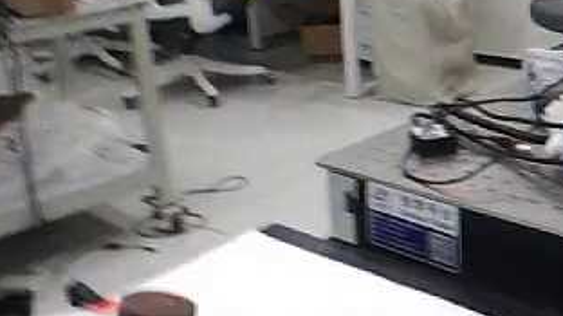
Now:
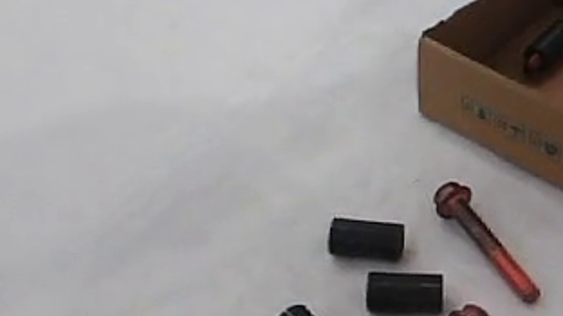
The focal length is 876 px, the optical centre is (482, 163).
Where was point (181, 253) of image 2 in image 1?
out of view
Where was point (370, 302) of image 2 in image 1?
out of view
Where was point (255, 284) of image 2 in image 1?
out of view
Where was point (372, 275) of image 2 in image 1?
out of view
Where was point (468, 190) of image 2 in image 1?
out of view
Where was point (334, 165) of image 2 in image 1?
out of view
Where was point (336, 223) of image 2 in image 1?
out of view
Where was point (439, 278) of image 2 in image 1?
out of view
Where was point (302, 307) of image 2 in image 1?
out of view
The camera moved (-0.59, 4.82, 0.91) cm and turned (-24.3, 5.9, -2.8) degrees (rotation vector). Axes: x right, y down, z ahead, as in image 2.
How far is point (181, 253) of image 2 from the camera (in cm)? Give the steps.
Same point in image 1: out of view, so can't triangulate
Estimated depth ≈ 40.9 cm
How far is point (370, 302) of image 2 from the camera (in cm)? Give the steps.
Same point in image 1: out of view, so can't triangulate
Estimated depth ≈ 38.5 cm
